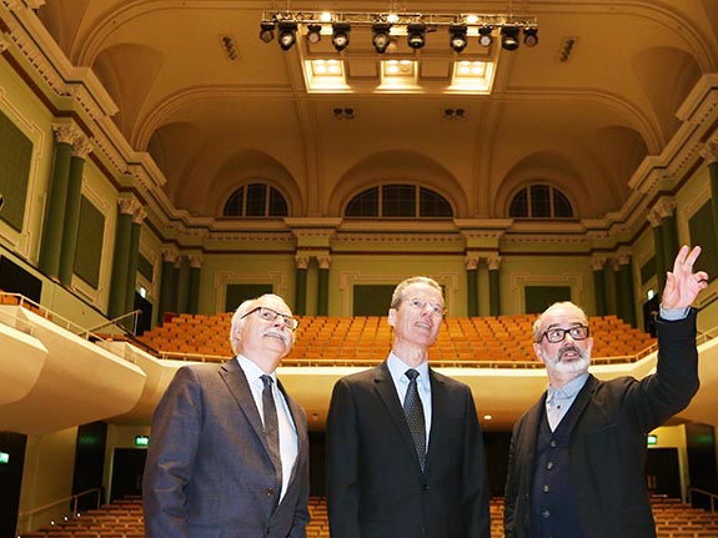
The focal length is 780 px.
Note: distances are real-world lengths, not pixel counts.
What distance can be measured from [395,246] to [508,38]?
9847mm

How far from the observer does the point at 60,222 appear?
13.8 metres

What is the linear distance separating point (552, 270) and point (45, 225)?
42.4ft

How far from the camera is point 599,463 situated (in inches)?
88.9

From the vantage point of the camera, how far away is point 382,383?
2464 millimetres

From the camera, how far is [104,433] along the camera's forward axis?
14886 millimetres

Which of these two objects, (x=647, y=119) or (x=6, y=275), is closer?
(x=6, y=275)

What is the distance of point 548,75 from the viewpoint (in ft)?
54.5

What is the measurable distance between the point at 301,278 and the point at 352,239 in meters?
1.76

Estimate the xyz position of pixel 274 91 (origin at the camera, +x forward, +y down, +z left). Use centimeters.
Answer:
(1767, -396, 188)

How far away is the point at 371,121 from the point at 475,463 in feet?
57.1

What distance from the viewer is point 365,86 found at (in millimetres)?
16466

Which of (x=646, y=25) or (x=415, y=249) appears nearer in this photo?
(x=646, y=25)

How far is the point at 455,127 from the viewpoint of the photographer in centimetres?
1947

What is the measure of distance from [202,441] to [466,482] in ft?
2.69

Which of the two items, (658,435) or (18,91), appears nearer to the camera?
(18,91)

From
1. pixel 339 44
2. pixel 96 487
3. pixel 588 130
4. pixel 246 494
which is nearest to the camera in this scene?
pixel 246 494

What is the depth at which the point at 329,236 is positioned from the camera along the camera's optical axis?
68.7 feet

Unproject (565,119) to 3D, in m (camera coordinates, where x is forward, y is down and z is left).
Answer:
(18.57, -3.59, -4.96)

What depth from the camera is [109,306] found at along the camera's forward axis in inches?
646

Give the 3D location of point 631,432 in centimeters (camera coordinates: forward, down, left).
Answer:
(228, 49, -81)

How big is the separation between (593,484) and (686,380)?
1.34 ft

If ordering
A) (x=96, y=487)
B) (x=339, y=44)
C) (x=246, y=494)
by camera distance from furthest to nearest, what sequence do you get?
(x=96, y=487) > (x=339, y=44) > (x=246, y=494)
